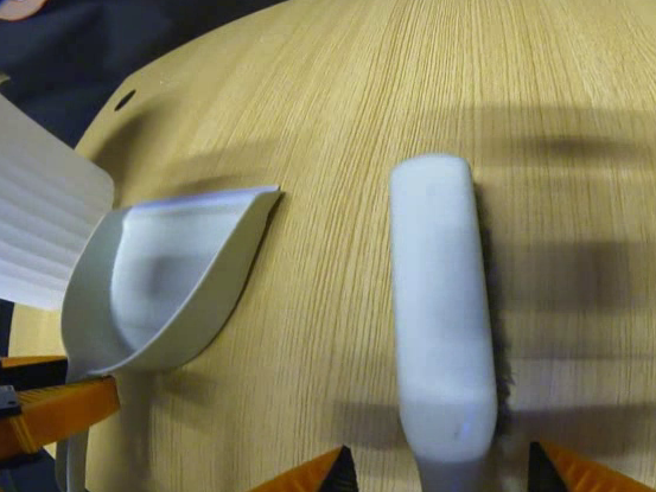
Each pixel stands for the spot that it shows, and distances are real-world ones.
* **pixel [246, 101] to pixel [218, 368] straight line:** 23.8 centimetres.
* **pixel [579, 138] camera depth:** 16.5 centimetres.
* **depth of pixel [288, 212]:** 22.7 centimetres.
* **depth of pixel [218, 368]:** 21.1 centimetres.
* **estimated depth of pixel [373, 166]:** 21.4 centimetres.
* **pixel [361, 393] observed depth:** 16.6 centimetres.
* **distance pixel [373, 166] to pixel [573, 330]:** 14.5 centimetres.
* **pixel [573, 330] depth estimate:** 13.3 centimetres.
